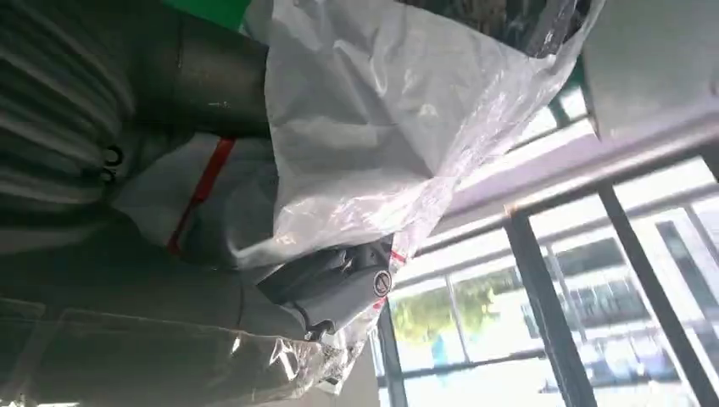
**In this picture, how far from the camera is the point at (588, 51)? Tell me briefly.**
The point at (588, 51) has a depth from the camera of 14.2 in.

